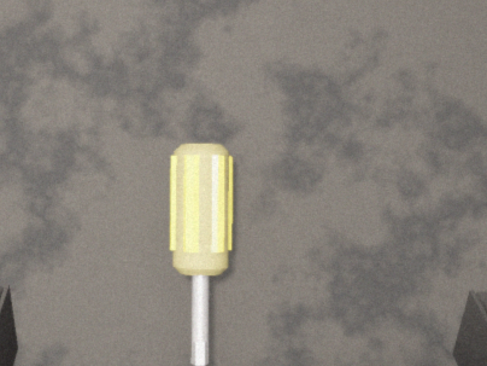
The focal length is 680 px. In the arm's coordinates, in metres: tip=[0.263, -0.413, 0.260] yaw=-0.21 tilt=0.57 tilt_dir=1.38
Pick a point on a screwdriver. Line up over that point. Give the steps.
Screwdriver: pixel (200, 227)
Spot straight below the gripper: (206, 240)
Error right in the image ~ -0.002 m
Error up in the image ~ 0.006 m
Image right, in the arm's axes = (cos(yaw), sin(yaw)) = (cos(-0.21), sin(-0.21)) = (0.978, -0.208)
Image up, in the arm's axes = (-sin(yaw), cos(yaw)) = (0.208, 0.978)
Move = error right * image right + error up * image up = -0.002 * (0.978, -0.208) + 0.006 * (0.208, 0.978) = (-0.001, 0.006) m
Target = tip + move = (0.263, -0.413) + (-0.001, 0.006) = (0.262, -0.407) m
Distance to move = sqrt((-0.001)**2 + 0.006**2) = 0.006 m
Lined up to begin with (within 0.02 m)? 0.006 < 0.02, so yes
